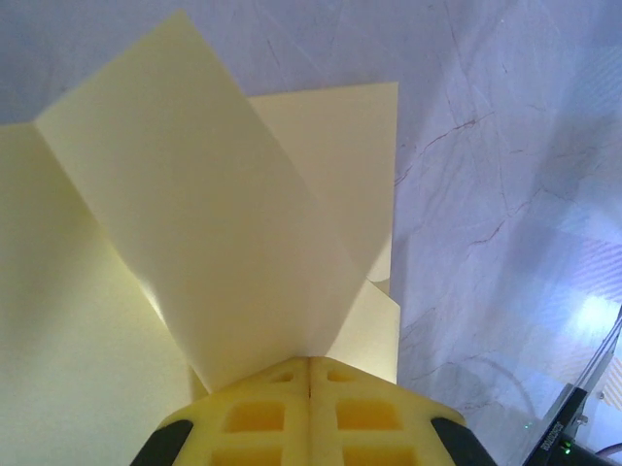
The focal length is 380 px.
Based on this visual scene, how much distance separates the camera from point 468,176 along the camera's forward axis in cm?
12.5

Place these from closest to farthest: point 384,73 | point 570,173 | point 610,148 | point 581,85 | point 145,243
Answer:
point 145,243 < point 384,73 < point 581,85 < point 570,173 < point 610,148

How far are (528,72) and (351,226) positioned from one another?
100mm

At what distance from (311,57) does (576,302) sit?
326 millimetres

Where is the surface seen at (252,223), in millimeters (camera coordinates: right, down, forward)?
(-10, -2, 71)

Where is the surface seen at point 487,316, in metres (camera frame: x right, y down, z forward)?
(0.082, 0.037, 0.171)

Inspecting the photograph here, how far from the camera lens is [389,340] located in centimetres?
11.5

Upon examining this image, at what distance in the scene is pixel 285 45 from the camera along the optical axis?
67mm

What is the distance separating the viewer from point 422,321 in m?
0.129

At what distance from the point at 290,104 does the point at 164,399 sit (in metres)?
0.059

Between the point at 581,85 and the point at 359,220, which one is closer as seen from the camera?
the point at 359,220

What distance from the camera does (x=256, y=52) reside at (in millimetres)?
64

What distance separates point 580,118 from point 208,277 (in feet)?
0.678

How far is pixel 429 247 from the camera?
120 mm

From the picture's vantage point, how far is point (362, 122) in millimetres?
84

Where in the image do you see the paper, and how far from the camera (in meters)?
[224,223], 0.067 meters

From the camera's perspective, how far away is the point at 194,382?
0.072 meters

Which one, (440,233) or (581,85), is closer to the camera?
(440,233)
